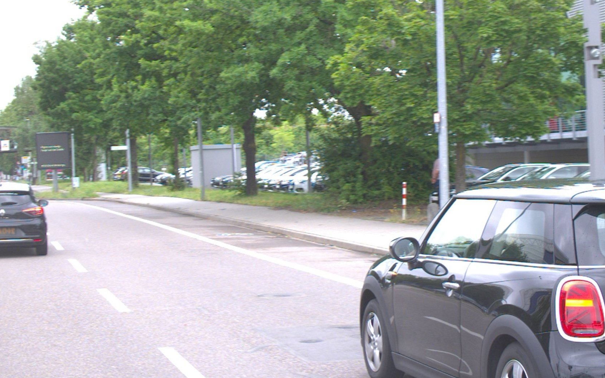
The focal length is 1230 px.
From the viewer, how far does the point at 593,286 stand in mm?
5627

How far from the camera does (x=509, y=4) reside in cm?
3077

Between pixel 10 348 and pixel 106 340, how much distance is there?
917mm

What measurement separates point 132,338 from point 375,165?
1040 inches

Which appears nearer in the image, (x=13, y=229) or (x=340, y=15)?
(x=13, y=229)

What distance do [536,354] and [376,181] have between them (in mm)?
31985

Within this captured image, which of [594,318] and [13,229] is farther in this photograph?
[13,229]

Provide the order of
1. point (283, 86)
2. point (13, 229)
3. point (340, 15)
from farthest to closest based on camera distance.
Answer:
1. point (283, 86)
2. point (340, 15)
3. point (13, 229)

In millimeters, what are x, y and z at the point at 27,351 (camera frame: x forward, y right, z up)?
(11110, -2480, -1455)

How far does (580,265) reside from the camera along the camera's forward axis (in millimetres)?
6601

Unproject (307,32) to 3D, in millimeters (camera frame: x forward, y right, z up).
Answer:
(37848, 161, 4761)

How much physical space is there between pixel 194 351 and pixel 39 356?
134cm

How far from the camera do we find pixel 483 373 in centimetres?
680

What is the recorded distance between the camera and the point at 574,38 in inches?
1084

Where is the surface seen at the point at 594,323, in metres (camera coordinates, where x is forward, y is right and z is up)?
(5.65, 1.33, -0.61)

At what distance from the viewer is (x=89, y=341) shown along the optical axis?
38.3 ft

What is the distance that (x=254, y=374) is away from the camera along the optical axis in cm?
948

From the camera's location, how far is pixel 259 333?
1213 cm

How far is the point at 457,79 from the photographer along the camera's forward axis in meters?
26.9

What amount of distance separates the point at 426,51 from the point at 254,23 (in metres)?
8.58

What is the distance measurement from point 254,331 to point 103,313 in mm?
2500

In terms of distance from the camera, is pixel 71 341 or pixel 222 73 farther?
pixel 222 73

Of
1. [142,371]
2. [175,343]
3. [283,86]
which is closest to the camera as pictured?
[142,371]
